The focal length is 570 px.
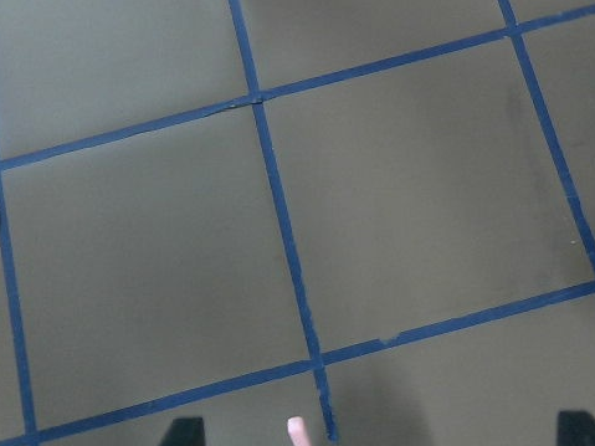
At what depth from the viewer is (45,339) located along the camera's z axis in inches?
19.83

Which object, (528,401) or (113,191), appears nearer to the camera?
(528,401)

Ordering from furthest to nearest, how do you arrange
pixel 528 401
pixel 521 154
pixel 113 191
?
pixel 113 191 > pixel 521 154 > pixel 528 401

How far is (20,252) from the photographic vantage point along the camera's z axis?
0.521 metres

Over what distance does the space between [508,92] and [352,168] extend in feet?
0.512

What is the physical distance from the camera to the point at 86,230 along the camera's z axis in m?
0.518

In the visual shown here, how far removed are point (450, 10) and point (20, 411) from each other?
0.512 metres

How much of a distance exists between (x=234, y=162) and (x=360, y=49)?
156mm

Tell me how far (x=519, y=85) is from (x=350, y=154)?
0.538ft

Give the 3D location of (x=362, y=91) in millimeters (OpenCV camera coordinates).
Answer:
(58, -119, 514)

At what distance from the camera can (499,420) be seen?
1.472 feet

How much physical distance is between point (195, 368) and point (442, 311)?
21.0 centimetres

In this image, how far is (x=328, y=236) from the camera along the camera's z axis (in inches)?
19.39

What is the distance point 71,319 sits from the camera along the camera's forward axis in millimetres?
504

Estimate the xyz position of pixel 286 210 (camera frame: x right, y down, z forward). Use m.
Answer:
(-0.010, -0.011, 0.501)

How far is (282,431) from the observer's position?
467 mm

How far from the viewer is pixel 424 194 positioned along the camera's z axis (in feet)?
1.608

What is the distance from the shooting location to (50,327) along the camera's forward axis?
0.505m

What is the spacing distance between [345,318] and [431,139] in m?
0.173

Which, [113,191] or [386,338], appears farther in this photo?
[113,191]

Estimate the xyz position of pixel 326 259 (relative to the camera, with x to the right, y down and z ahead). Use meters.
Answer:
(0.024, 0.031, 0.489)

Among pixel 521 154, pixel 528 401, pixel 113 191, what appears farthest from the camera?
pixel 113 191

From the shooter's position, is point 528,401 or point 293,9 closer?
point 528,401
